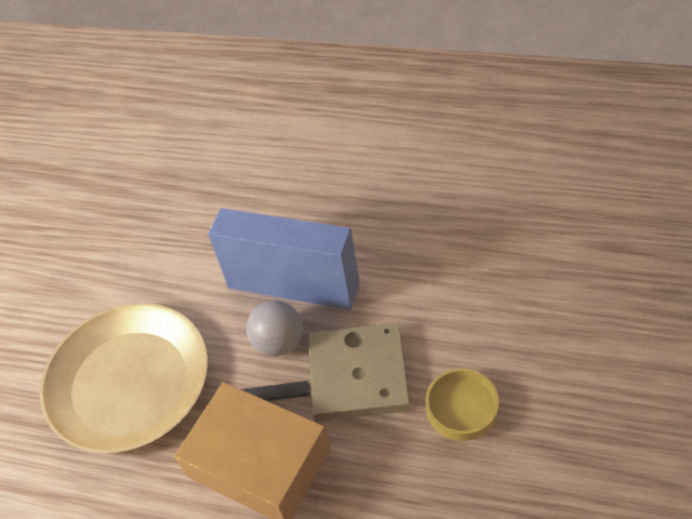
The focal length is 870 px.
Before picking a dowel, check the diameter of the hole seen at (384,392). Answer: 1.0 centimeters
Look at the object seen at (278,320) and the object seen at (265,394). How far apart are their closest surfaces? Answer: 2.8 centimeters
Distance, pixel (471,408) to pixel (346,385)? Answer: 12.2 centimeters
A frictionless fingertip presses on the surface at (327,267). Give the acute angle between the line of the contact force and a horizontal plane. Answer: 0°
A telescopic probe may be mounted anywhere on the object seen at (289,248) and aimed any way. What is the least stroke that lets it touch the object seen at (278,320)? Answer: 2.6 centimeters
